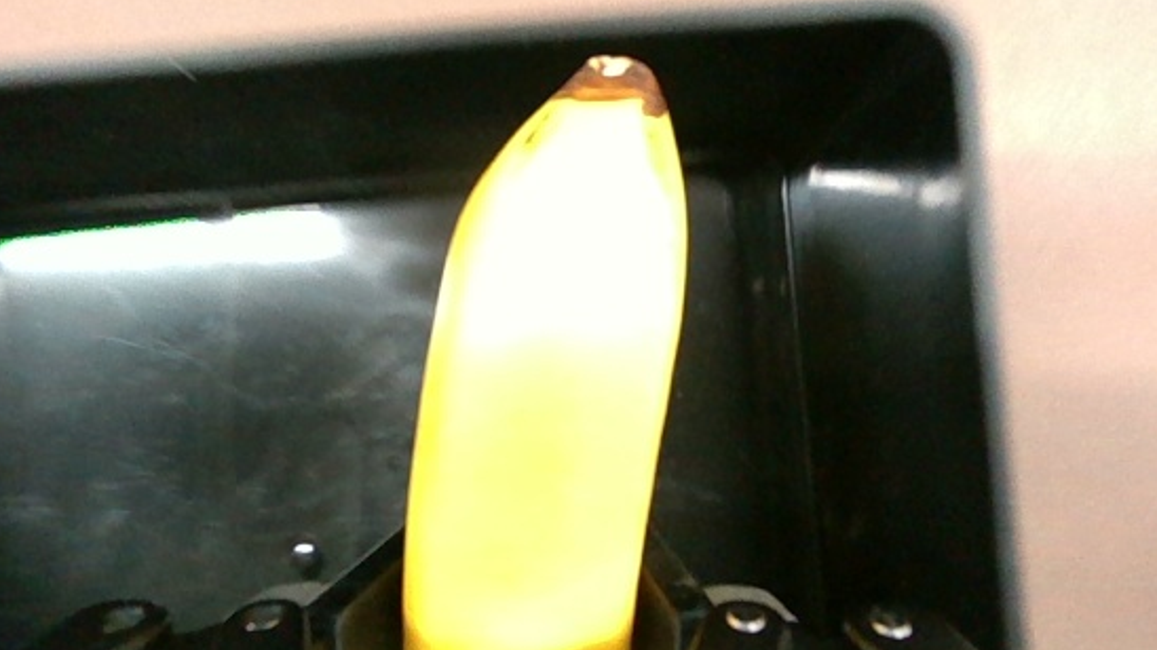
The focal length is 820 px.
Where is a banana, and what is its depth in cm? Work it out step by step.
Location: (558, 321)
Endpoints: (421, 405), (660, 432)
Size in pixels = sqrt((660 - 421)**2 + (432 - 405)**2) = 241 px
True size ~ 3.3 cm
Distance = focal length * true size / size in pixels = 820 * 3.3 / 241 = 11.2 cm
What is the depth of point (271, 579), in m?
0.241
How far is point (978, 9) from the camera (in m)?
0.249
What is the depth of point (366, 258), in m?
0.244
